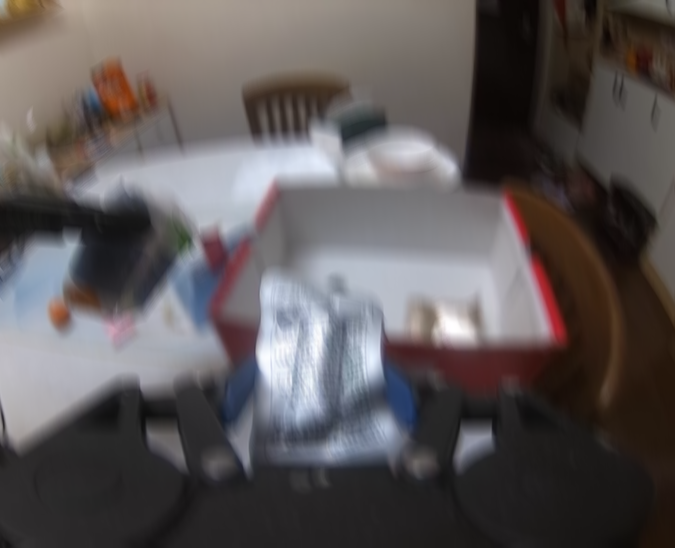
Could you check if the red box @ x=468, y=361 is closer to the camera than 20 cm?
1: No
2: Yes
1
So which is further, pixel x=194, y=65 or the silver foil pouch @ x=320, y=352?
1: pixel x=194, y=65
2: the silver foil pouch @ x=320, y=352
1
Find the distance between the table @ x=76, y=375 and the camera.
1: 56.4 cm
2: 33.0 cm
2
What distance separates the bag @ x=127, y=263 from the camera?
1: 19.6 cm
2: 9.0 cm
1
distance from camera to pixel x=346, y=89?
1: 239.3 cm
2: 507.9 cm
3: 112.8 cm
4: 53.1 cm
3
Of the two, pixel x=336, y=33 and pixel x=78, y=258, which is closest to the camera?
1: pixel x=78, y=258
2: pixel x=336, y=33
1
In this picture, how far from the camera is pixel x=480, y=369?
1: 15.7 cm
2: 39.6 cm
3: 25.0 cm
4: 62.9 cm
3
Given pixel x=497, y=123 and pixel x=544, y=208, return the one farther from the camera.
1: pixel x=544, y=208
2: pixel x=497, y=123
2
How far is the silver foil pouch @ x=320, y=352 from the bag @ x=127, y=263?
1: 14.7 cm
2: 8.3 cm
1
